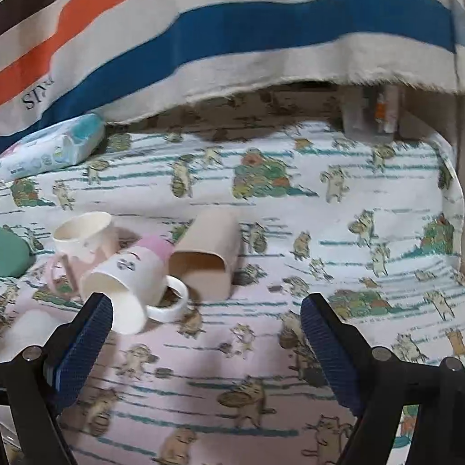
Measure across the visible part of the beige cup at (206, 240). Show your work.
Actual span ~ 12.0 cm
Opposite edges: (195, 298), (214, 206)
Span in the image = sqrt((214 - 195)**2 + (298 - 206)**2) = 94 px
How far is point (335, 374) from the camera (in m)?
0.073
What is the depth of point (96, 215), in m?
0.349
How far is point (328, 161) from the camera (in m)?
0.320
